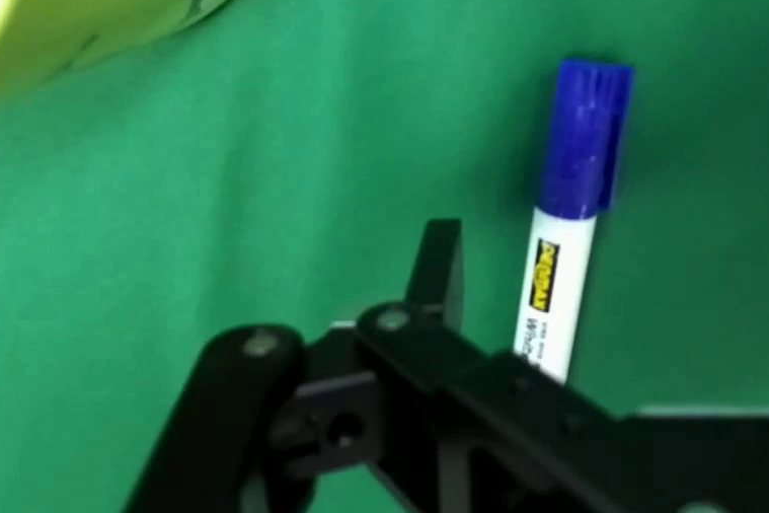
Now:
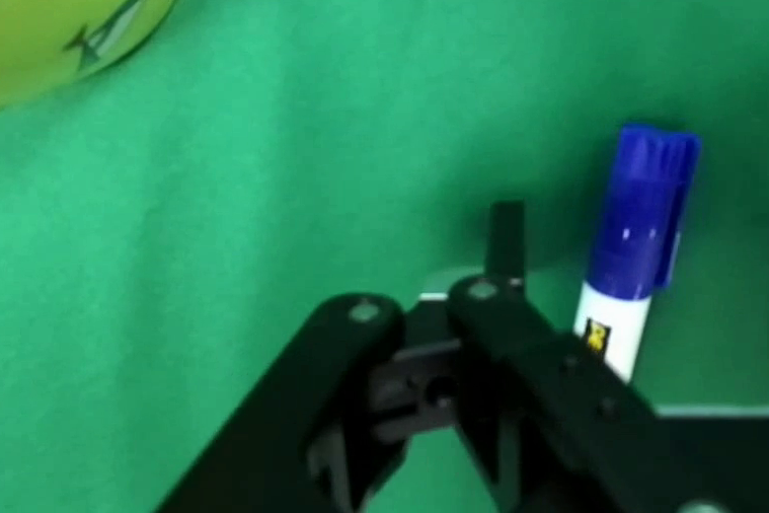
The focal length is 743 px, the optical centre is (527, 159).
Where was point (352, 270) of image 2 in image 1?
[411, 205]
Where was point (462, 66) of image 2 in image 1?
[512, 19]
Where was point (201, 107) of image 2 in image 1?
[279, 58]
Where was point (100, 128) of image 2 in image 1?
[190, 76]
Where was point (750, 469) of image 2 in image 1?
on the gripper
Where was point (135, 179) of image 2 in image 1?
[220, 123]
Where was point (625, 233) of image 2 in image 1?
moved
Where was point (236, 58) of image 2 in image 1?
[311, 13]
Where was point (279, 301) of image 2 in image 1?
[345, 234]
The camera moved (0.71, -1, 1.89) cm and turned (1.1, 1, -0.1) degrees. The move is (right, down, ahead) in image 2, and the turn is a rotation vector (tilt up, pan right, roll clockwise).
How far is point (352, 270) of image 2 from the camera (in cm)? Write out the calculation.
In image 1: (411, 205)
Lens distortion: small
With the camera's turn undone = (411, 205) rotated by (-1.1, -1, 0.1) degrees = (397, 219)
Parallax in y = 219 - 270 = -51 px
Pixels from centre = 219 - 159 = 60 px
Depth = (focal length · move down - pixels from centre · move ahead) / parallax = (743 · (-1) - 60 · 1.89) / (-51) = (-743 - 113.4) / (-51) = -856.4 / (-51) = 16.8 cm
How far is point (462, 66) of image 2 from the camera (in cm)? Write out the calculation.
In image 1: (512, 19)
Lens distortion: small
With the camera's turn undone = (512, 19) rotated by (-1.1, -1, 0.1) degrees = (499, 34)
Parallax in x = 499 - 462 = 37 px
Pixels from centre = 499 - 527 = -28 px
Depth = (focal length · move right - pixels from centre · move ahead) / parallax = (743 · 0.71 - (-28) · 1.89) / 37 = (527.53 - (-52.92)) / 37 = 580.45 / 37 = 15.7 cm
